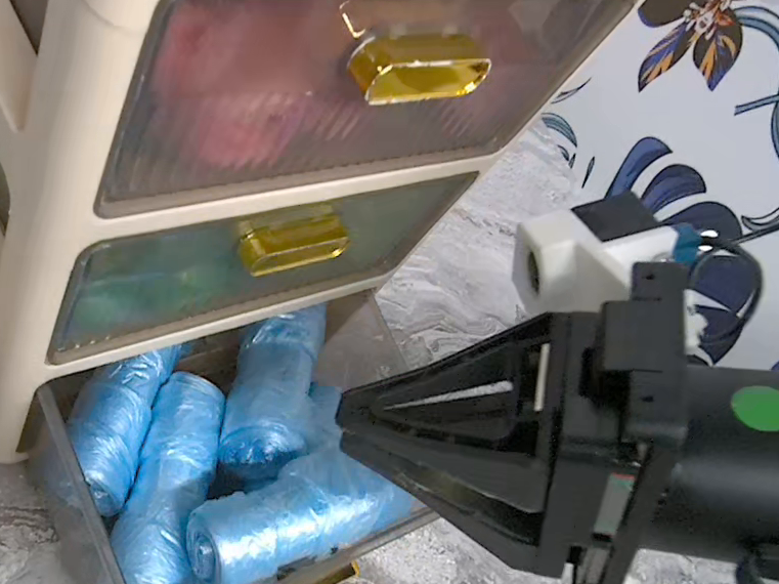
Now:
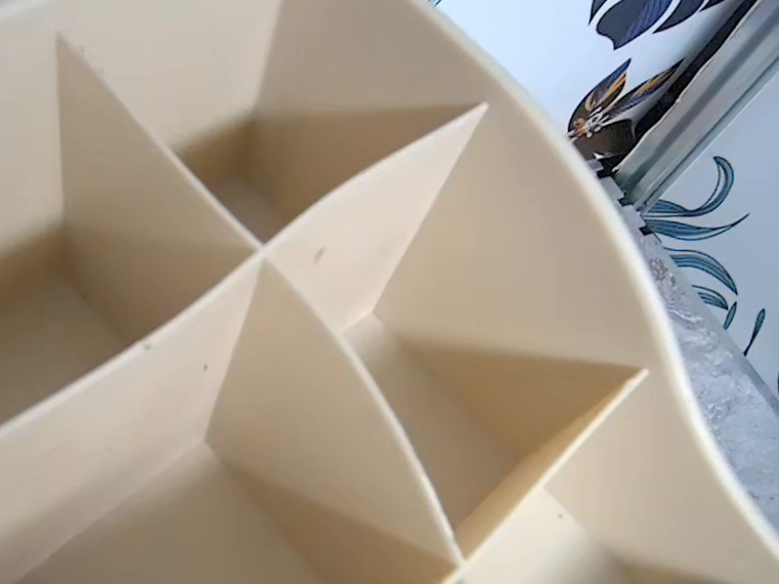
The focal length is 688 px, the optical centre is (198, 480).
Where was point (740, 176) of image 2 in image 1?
hidden
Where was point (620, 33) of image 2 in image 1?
out of view
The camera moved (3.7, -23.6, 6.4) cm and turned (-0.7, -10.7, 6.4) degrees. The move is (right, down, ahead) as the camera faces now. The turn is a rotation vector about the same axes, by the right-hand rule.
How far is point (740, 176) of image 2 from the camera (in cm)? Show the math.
Match in image 1: hidden, so can't triangulate
Depth ~ 52.8 cm
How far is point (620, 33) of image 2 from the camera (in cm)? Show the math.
Match in image 1: out of view, so can't triangulate
Depth ~ 46.7 cm
